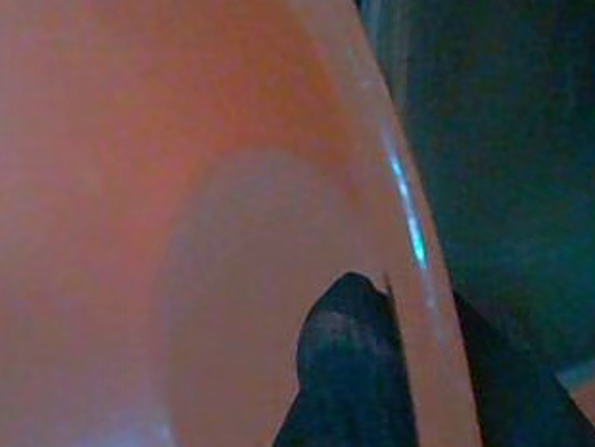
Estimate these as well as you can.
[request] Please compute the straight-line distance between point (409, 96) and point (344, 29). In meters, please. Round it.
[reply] 0.42 meters.
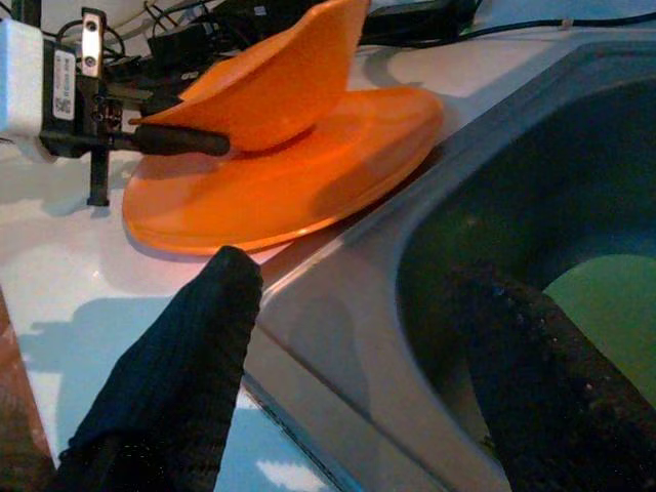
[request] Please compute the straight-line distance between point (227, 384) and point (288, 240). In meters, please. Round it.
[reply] 0.14 meters.
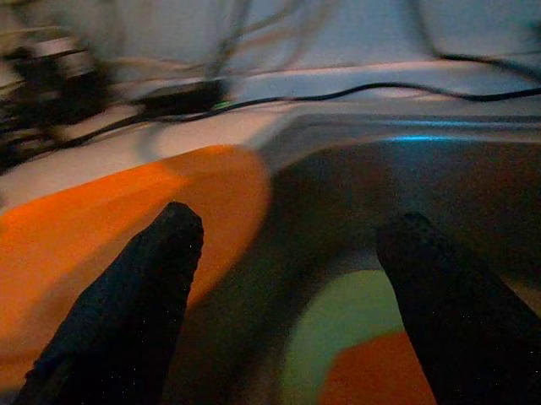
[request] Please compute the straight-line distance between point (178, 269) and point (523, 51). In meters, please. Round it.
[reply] 0.37 meters.
